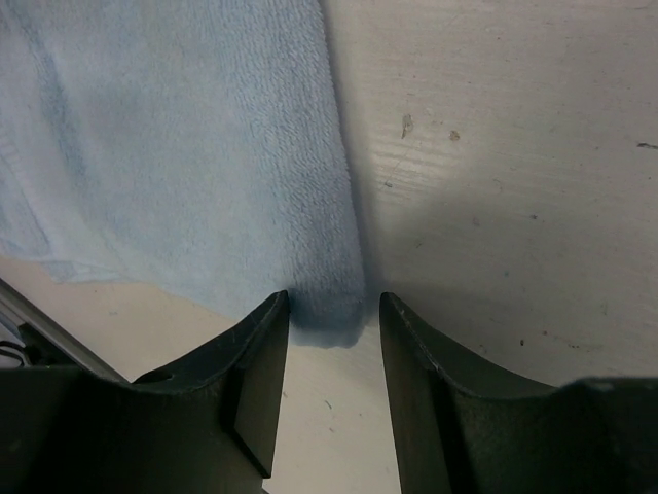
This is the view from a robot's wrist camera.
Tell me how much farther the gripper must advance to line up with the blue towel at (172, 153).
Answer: About 7 cm along the axis.
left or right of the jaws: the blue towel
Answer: That's left.
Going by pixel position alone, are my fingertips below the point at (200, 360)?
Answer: No.
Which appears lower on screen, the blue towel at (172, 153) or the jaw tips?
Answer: The jaw tips are lower in the shot.
